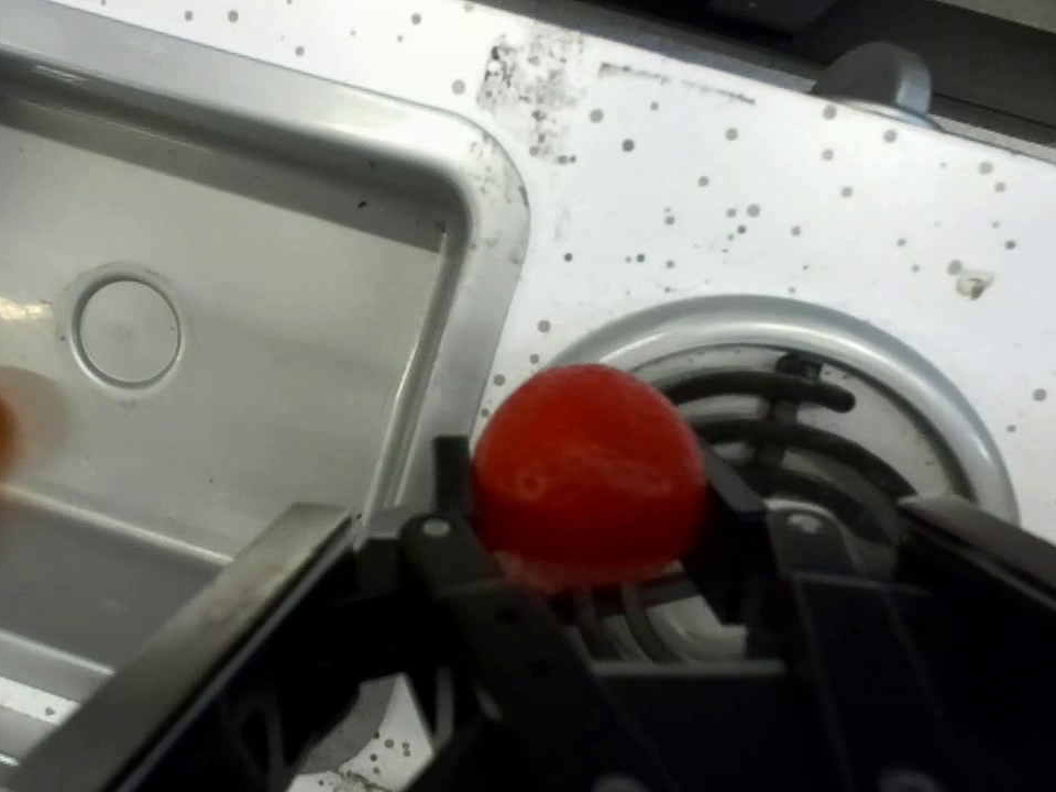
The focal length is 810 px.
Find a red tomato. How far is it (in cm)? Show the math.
Pixel: (590, 471)
Edge pixels: (474, 488), (702, 462)
Size in pixels = √((702 - 474)² + (488 - 462)²) = 229 px
Physical size ≈ 3.9 cm
Depth = focal length · physical size / size in pixels = 810 · 3.9 / 229 = 13.8 cm
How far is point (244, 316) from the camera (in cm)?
28.8
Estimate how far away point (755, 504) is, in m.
0.135
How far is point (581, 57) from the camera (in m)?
0.202
